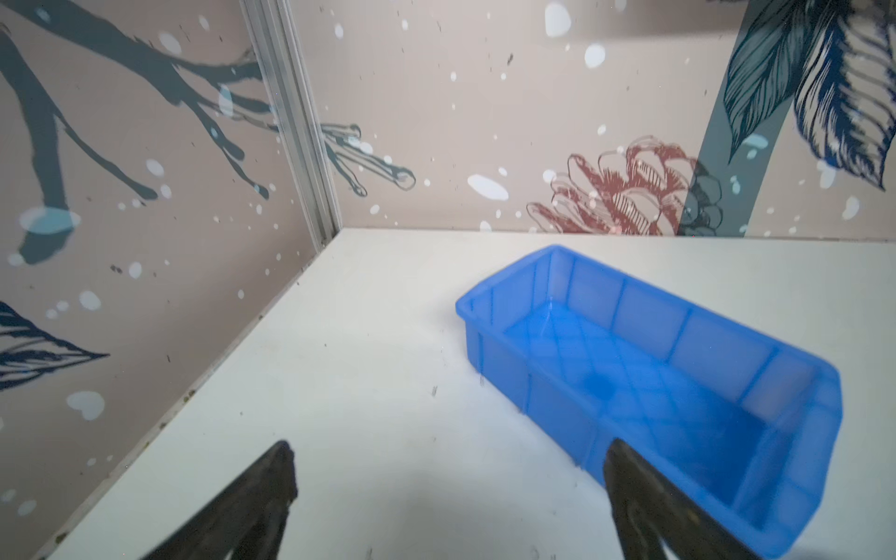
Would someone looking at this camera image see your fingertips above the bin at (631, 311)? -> no
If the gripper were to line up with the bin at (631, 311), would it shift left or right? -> right
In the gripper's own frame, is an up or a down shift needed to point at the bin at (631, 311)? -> down
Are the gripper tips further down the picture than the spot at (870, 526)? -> no
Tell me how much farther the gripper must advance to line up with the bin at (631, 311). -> 0.158 metres
